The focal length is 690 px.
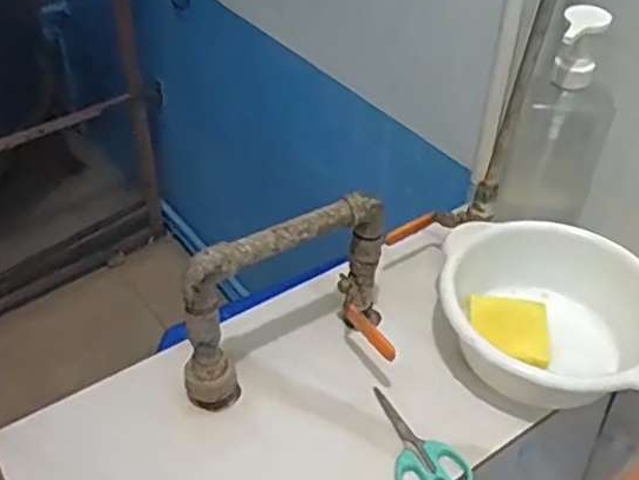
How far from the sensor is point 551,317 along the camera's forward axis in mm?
710

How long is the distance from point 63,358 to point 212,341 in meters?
1.373

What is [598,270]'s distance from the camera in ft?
2.171

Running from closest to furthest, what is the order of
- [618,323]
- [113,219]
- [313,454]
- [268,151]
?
[618,323]
[313,454]
[268,151]
[113,219]

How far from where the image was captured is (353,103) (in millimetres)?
1103

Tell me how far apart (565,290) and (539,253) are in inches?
1.71

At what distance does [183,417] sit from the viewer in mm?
675

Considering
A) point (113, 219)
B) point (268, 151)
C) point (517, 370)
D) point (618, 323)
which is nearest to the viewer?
point (517, 370)

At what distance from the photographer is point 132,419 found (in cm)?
65.7

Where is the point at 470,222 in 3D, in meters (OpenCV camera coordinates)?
(0.155, -0.017, 0.710)

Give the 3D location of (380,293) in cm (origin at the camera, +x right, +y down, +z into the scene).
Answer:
(6.6, 5.8, 74.3)

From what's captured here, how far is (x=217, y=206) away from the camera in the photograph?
1.984m

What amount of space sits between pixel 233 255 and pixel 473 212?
29.4 centimetres

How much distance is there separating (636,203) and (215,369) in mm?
449

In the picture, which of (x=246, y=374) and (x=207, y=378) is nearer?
(x=207, y=378)

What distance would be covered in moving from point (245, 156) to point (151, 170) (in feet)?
1.044

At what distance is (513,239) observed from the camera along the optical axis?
685mm

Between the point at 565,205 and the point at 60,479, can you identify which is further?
the point at 565,205

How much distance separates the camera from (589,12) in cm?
60.0

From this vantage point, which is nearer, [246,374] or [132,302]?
[246,374]

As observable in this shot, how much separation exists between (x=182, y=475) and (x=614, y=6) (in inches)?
24.16

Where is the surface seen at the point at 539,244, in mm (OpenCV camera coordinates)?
(215, 4, 679)

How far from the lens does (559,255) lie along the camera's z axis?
0.676 meters
